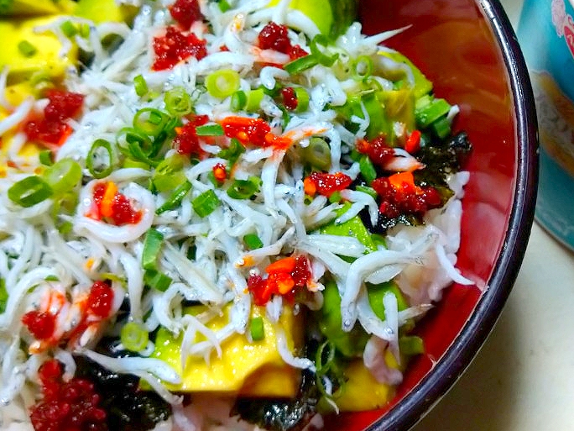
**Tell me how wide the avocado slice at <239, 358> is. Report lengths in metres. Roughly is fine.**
0.02

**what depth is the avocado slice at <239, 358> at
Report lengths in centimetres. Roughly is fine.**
26

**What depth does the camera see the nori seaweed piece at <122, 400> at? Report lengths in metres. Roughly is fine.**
0.26

